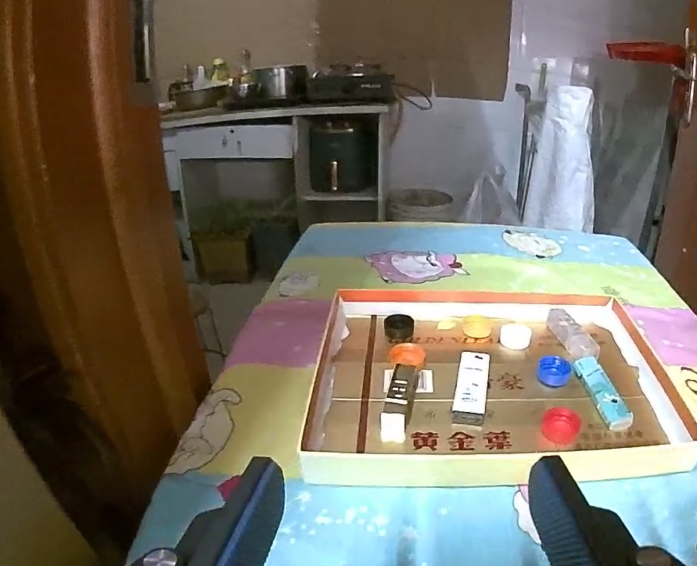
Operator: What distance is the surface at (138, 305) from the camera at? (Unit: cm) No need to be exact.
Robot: 32 cm
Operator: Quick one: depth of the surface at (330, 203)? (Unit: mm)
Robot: 1954 mm
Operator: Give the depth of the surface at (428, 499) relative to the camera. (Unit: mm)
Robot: 292 mm
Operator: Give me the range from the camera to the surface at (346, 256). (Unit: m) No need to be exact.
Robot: 0.66 m
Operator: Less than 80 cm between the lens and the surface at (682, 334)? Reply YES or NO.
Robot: YES
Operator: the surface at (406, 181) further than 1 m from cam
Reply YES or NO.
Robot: YES
